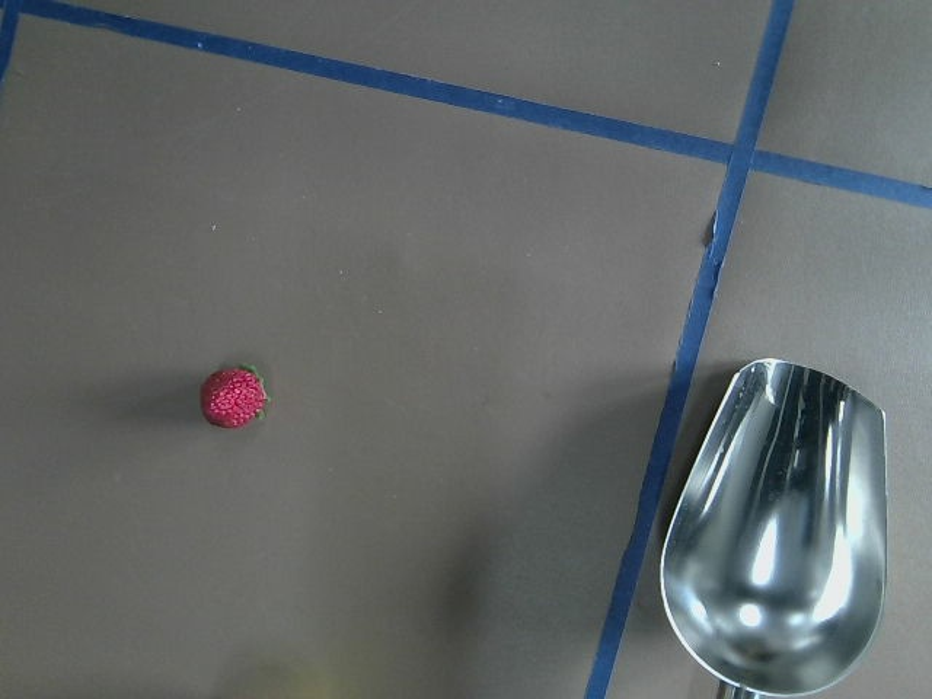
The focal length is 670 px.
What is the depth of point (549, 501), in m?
0.353
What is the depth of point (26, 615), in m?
0.388
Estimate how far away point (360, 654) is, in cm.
36.7
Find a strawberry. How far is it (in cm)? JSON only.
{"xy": [235, 399], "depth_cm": 34.4}
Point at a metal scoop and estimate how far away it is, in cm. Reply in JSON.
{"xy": [775, 549], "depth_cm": 31.8}
